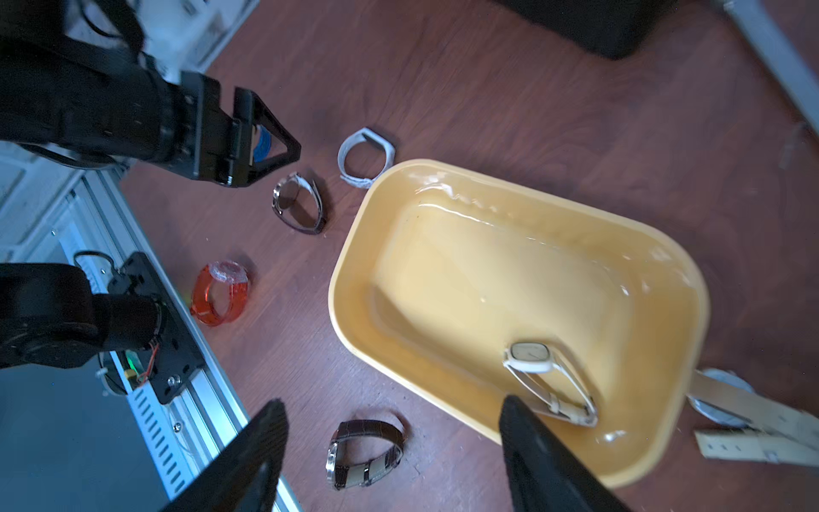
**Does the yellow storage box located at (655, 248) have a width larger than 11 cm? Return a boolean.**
true

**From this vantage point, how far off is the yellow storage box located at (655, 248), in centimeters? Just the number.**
19.5

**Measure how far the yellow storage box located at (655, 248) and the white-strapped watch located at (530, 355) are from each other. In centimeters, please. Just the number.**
11.6

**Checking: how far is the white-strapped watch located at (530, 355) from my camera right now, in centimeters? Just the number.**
24.3

